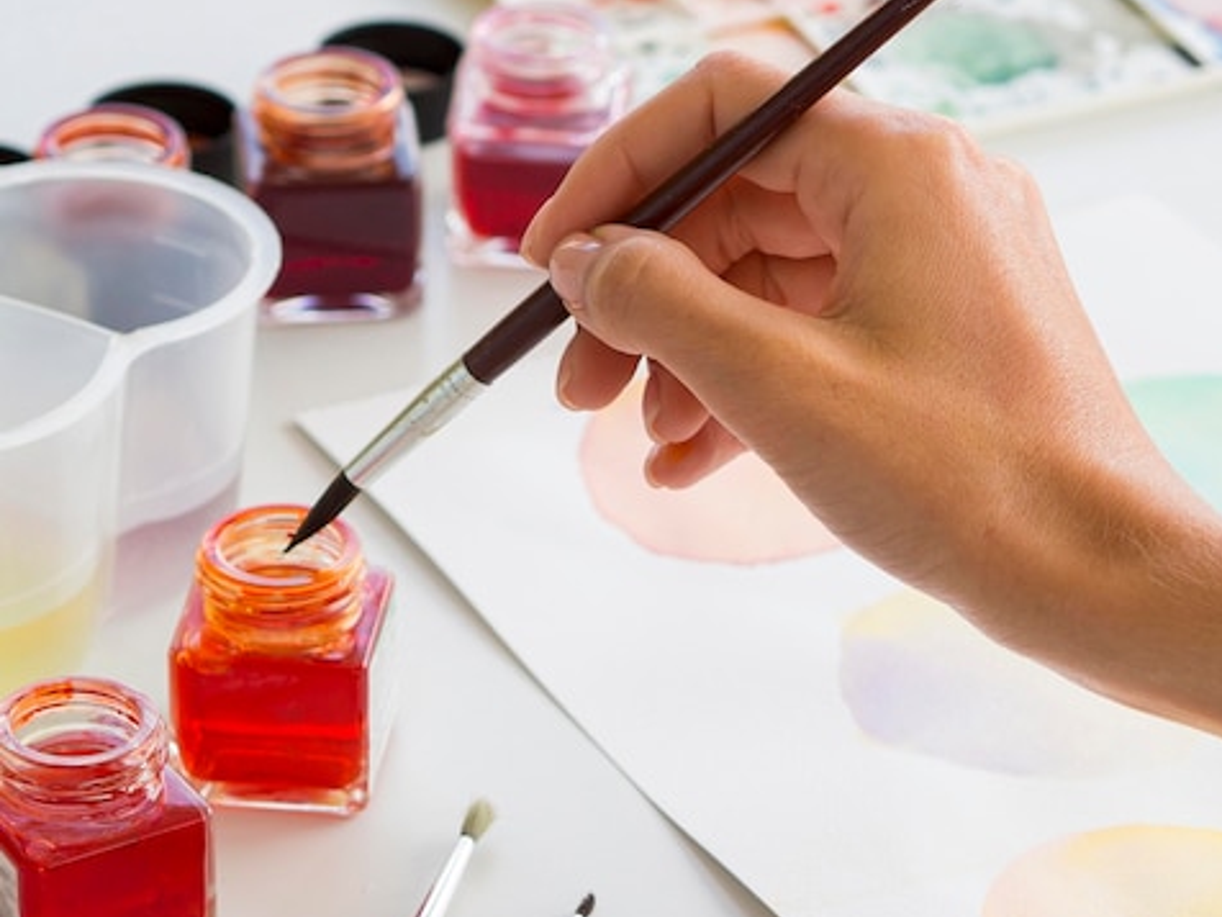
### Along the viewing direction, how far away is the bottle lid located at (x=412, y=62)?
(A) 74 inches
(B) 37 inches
B

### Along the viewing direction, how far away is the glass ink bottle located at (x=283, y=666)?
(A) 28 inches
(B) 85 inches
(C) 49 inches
A

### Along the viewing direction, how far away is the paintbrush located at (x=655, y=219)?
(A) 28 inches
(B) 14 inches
A

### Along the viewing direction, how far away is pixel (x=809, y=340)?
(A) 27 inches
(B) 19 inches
A

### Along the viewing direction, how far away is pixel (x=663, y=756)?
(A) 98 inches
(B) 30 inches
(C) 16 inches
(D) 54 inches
B

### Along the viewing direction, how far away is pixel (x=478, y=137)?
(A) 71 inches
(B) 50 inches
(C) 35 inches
C

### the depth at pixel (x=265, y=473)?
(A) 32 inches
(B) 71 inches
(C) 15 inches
A

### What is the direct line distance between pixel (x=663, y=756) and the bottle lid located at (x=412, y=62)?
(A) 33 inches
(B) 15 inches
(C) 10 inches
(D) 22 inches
C

